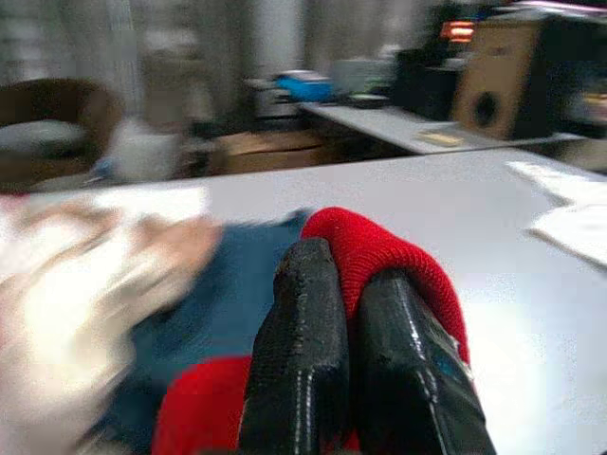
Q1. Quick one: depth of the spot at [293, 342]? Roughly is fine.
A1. 6 cm

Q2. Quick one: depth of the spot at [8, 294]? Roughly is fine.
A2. 28 cm

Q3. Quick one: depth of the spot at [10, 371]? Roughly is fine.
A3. 23 cm

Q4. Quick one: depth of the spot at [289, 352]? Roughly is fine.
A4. 6 cm

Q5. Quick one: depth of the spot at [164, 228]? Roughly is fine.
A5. 37 cm

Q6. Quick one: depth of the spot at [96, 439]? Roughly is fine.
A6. 24 cm

